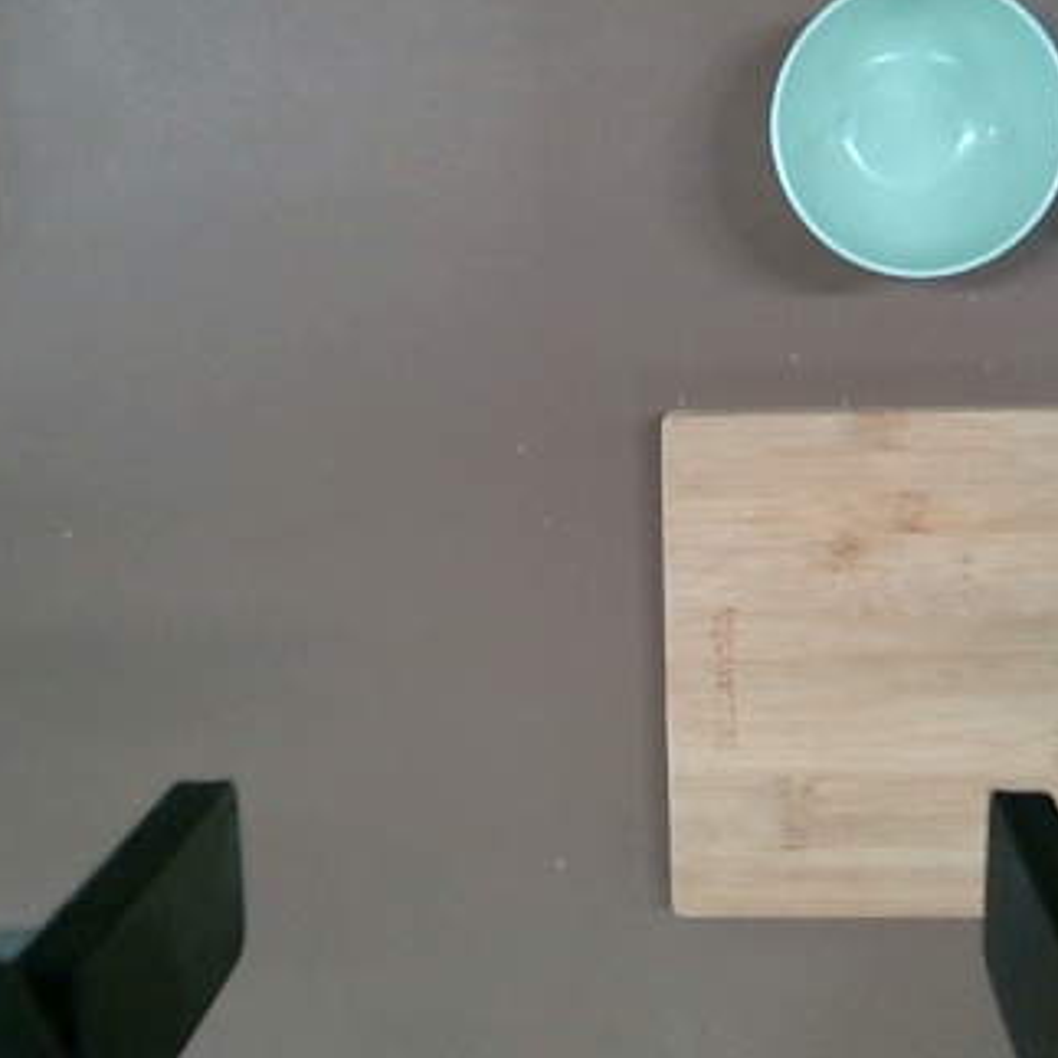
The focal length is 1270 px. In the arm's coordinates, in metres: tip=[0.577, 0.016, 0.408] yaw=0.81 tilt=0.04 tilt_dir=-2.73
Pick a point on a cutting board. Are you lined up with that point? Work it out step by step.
Cutting board: at (961, 653)
Where the gripper would land: (709, 398)
Offset right in the picture: about 0.112 m
Offset up in the picture: about -0.115 m
Picture right, in the arm's axes = (cos(yaw), sin(yaw)) = (cos(0.81), sin(0.81)) = (0.689, 0.724)
Picture up, in the arm's axes = (-sin(yaw), cos(yaw)) = (-0.724, 0.689)
Move = offset right * picture right + offset up * picture up = 0.112 * (0.689, 0.724) + (-0.115) * (-0.724, 0.689) = (0.160, 0.002) m
New position = tip + move = (0.577, 0.016) + (0.160, 0.002) = (0.737, 0.018) m
Length of the move = sqrt(0.160^2 + 0.002^2) = 0.160 m
Lined up (within 0.02 m)? 0.160 >= 0.02, so no
